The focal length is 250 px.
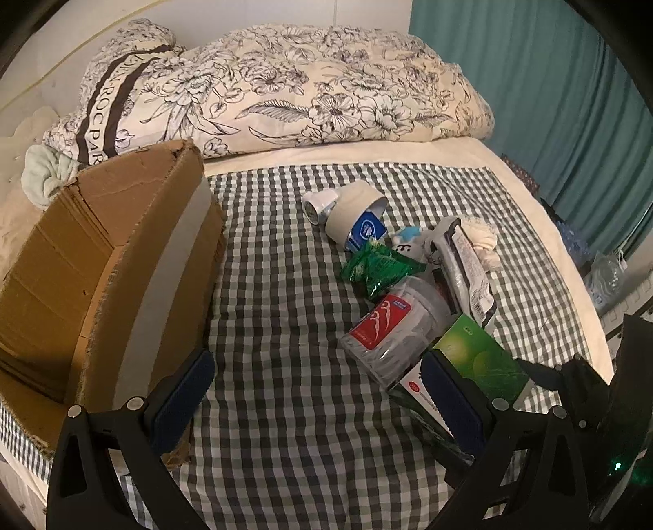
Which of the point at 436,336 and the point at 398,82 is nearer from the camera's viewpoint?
the point at 436,336

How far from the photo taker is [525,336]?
233 mm

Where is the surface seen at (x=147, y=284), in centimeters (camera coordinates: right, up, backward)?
(-10.9, -0.3, -13.6)

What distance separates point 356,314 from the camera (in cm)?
25.8

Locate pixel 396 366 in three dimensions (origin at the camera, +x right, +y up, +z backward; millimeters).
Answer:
(60, -65, -174)

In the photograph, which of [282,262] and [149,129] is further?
[149,129]

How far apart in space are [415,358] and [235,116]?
1.519ft

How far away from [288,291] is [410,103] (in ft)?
1.580

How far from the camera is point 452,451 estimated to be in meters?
0.120

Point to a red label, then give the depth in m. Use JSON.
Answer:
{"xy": [383, 323], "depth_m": 0.192}

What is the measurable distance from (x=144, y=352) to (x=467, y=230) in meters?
0.349

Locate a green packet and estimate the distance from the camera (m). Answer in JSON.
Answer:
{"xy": [376, 265], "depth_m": 0.248}

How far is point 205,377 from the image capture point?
97 millimetres

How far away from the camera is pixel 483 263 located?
254 millimetres

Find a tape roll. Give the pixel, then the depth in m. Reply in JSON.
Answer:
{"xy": [350, 203], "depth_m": 0.253}

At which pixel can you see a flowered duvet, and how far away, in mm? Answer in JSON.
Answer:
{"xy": [306, 89], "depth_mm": 383}

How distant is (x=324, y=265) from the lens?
11.61 inches

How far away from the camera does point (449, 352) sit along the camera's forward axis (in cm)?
15.7

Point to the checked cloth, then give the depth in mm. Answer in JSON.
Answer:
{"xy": [285, 367], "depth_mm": 226}

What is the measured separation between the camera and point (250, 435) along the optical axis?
190 mm

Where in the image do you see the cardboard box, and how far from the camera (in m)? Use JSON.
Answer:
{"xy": [102, 277], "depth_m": 0.276}

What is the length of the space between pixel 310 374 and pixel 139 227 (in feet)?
0.613

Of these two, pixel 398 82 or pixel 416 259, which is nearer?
pixel 416 259
